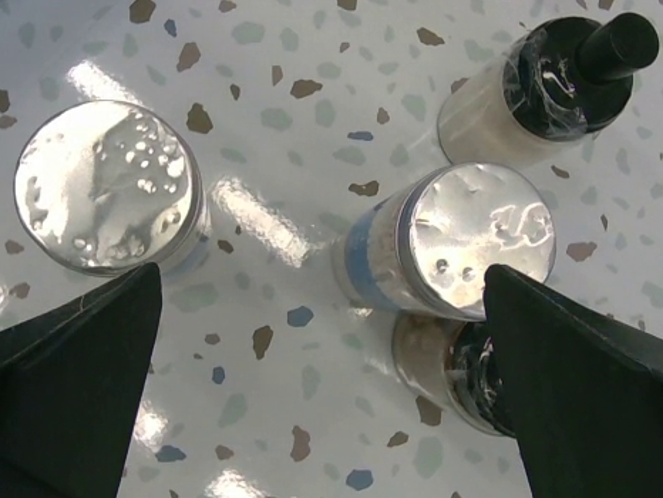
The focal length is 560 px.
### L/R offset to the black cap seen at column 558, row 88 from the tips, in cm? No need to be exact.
Around 11 cm to the right.

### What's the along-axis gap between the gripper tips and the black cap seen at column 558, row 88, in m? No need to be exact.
0.12 m from the fingertips.

